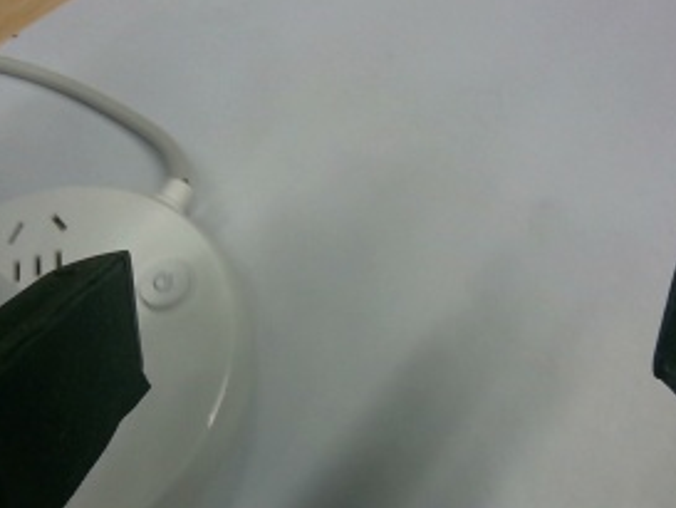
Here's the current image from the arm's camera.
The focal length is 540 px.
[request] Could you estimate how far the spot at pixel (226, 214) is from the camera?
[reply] 20.7 cm
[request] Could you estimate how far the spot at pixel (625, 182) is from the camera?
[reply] 20.9 cm
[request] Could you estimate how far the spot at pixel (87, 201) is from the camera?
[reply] 17.7 cm
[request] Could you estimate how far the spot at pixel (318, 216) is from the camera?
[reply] 20.6 cm
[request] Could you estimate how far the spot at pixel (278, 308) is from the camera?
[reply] 18.8 cm
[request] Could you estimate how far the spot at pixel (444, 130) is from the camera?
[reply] 22.4 cm
